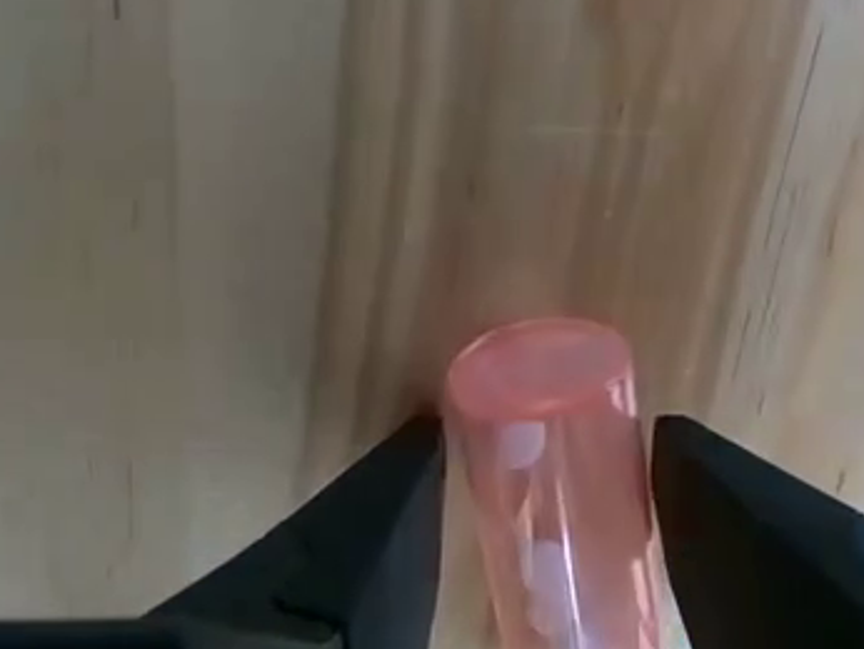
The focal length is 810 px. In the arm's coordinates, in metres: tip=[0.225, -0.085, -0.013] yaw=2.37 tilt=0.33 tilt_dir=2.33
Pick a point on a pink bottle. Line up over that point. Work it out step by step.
Pink bottle: pixel (545, 435)
Spot straight below the gripper: (560, 448)
Offset right in the image ≈ -0.007 m
Offset up in the image ≈ 0.010 m
Image right, in the arm's axes = (cos(yaw), sin(yaw)) = (cos(2.37), sin(2.37)) = (-0.717, 0.697)
Image up, in the arm's axes = (-sin(yaw), cos(yaw)) = (-0.697, -0.717)
Move = offset right × image right + offset up × image up = -0.007 × (-0.717, 0.697) + 0.010 × (-0.697, -0.717) = (-0.002, -0.012) m
New position = tip + move = (0.225, -0.085) + (-0.002, -0.012) = (0.223, -0.097) m
Length of the move = √((-0.002)² + (-0.012)²) = 0.012 m
Lined up to begin with (within 0.02 m)? 0.012 < 0.02, so yes
